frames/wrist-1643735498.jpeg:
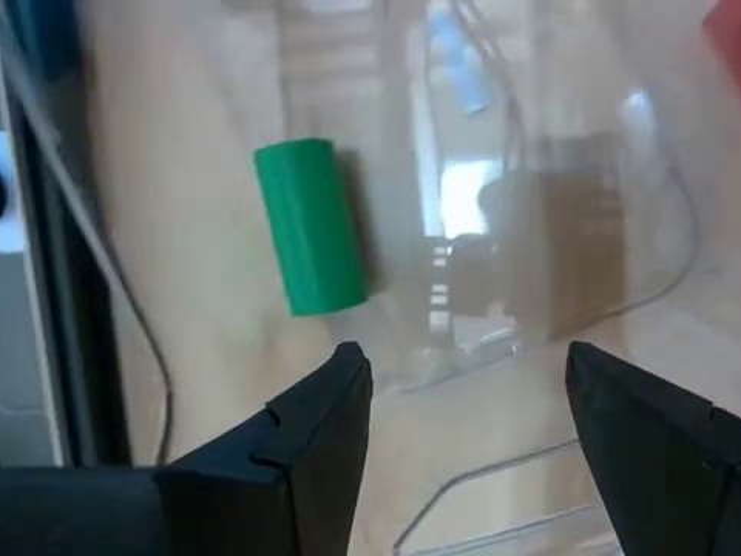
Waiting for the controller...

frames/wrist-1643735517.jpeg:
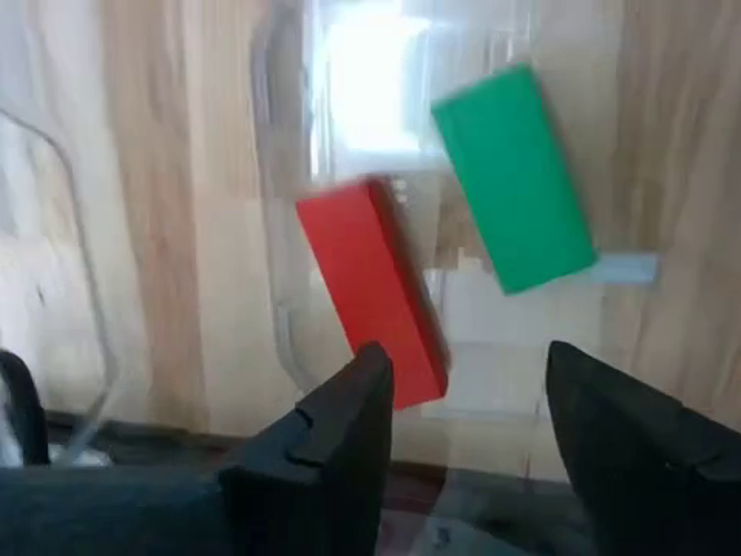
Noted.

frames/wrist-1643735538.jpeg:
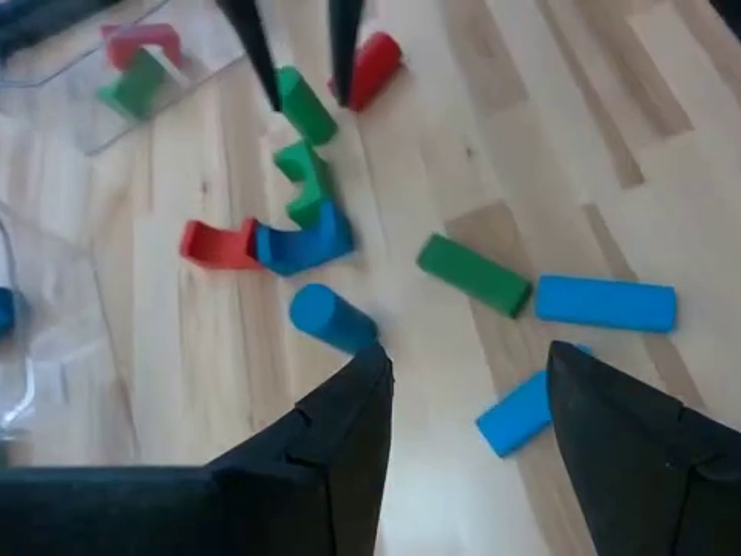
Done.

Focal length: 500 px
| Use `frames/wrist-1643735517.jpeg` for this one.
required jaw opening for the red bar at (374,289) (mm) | 32 |
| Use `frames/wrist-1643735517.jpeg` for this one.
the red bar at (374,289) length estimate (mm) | 75 |
